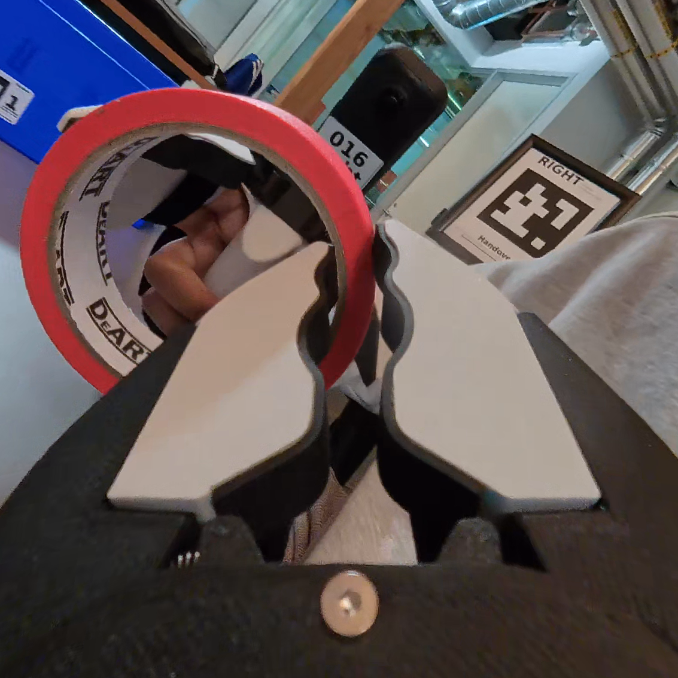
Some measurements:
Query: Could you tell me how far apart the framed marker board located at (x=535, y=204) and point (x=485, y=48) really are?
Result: I get 417.3 cm.
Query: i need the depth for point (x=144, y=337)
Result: Roughly 16.2 cm from the viewpoint.
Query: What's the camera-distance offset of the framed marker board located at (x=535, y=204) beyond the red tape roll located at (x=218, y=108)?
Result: The framed marker board located at (x=535, y=204) is farther by 76.8 cm.
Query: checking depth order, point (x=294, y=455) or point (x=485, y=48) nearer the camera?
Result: Point (x=294, y=455) is in front.
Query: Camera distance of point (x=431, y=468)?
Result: Somewhere near 7.0 cm.
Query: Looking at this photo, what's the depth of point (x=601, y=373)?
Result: 30.1 cm, roughly.
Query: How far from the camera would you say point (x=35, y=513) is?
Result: 6.8 cm or so.
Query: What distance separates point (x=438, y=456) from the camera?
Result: It's roughly 7.1 cm from the lens.
